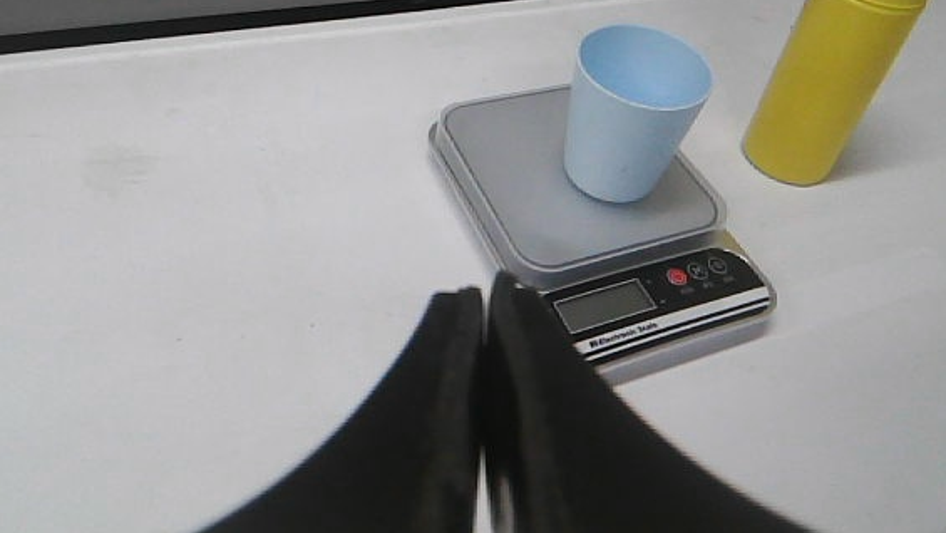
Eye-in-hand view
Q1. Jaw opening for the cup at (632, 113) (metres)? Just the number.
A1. 0.066

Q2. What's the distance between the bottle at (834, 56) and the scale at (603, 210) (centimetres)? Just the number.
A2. 17.4

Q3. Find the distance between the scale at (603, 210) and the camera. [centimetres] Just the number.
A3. 47.7

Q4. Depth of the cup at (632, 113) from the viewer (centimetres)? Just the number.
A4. 42.0

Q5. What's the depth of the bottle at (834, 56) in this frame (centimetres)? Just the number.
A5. 50.5

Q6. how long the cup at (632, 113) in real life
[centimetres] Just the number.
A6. 10.2

